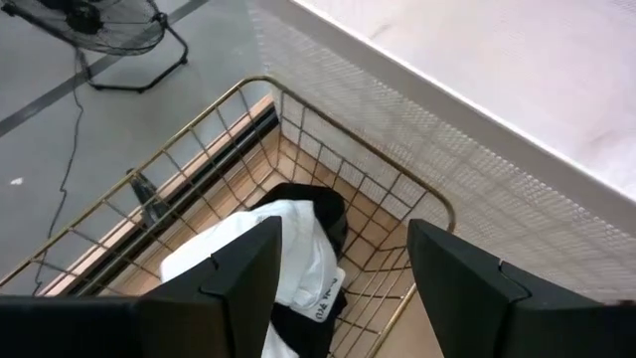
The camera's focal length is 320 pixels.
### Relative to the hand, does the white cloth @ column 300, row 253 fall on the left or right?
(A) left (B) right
(A)

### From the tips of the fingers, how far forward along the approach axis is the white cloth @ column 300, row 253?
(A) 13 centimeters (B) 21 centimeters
(A)

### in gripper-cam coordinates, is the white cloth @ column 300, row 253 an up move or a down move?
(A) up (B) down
(B)

